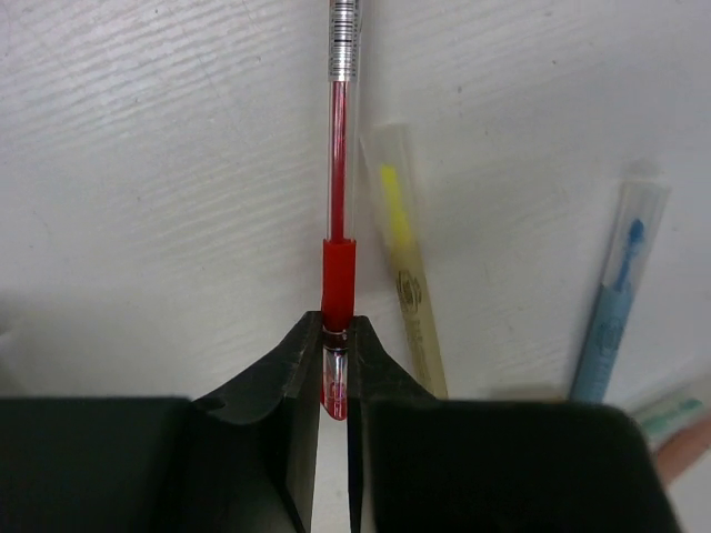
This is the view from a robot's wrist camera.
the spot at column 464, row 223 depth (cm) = 15.2
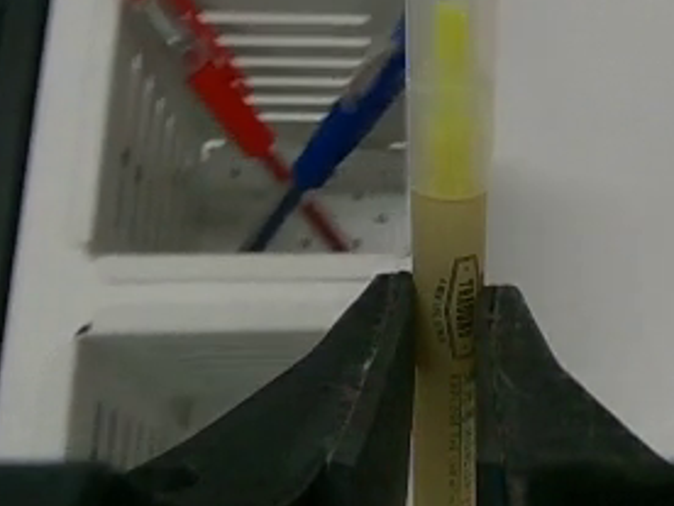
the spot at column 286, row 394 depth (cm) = 9.9
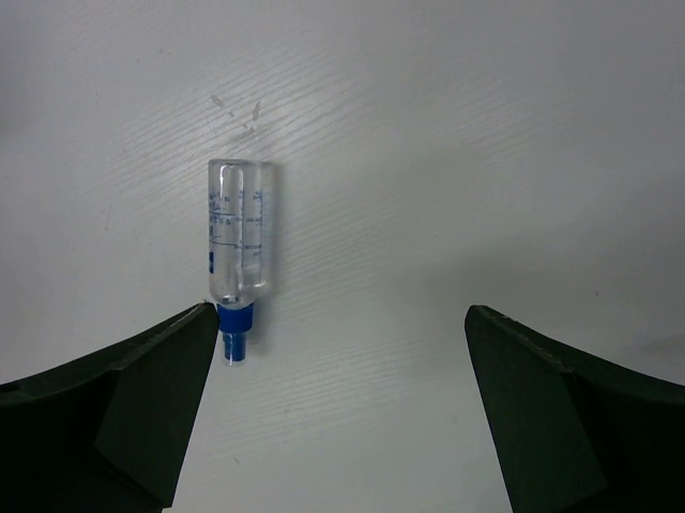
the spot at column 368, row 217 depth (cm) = 25.2
